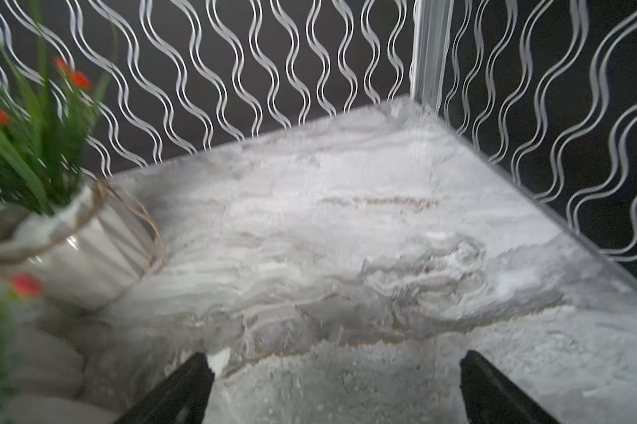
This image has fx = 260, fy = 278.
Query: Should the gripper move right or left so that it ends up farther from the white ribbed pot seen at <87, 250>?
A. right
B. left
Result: A
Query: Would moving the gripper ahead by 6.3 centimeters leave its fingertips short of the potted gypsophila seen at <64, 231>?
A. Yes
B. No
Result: A
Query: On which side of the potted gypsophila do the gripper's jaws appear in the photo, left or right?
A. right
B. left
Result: A
